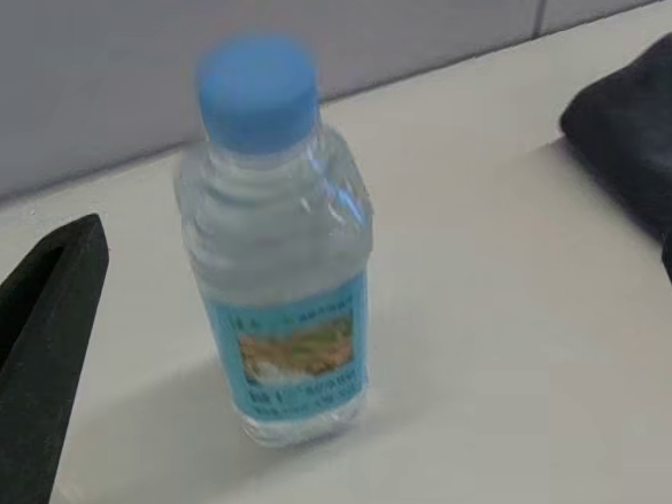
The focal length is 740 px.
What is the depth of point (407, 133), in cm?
44.0
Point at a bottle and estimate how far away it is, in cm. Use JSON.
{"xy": [269, 187], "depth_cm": 21.1}
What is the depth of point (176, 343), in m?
0.354
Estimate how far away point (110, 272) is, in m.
0.382
